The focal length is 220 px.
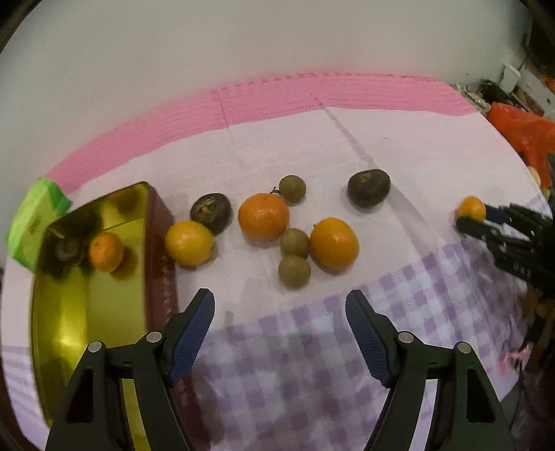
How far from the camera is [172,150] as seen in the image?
0.866ft

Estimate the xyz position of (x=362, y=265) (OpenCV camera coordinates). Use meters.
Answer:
(0.071, 0.033, 0.173)

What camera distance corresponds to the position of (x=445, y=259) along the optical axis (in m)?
0.16

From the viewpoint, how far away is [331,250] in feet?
0.50

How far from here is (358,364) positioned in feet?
0.43

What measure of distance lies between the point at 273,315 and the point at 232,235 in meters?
0.08

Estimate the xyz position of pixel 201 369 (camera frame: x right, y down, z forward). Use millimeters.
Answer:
(-57, 106, 132)

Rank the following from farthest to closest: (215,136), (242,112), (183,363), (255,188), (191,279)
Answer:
(242,112) > (215,136) > (255,188) > (191,279) > (183,363)

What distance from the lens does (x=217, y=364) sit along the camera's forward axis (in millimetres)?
135

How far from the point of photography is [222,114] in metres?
0.30

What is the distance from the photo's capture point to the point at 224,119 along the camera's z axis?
0.29m

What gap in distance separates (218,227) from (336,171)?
0.445 ft

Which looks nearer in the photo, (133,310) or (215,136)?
(133,310)

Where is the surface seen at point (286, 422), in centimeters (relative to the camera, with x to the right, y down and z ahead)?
(0.6, 13.7, 11.0)

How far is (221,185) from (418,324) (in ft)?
0.75

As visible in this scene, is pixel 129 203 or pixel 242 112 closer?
pixel 129 203

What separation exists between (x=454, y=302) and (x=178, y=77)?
50.6cm

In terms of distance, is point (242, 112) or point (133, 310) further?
point (242, 112)

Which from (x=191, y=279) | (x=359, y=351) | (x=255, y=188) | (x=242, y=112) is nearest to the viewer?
(x=359, y=351)

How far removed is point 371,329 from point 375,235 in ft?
0.42

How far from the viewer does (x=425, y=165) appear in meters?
0.24

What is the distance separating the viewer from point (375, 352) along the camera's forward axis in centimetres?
6.9

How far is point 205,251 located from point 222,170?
108mm
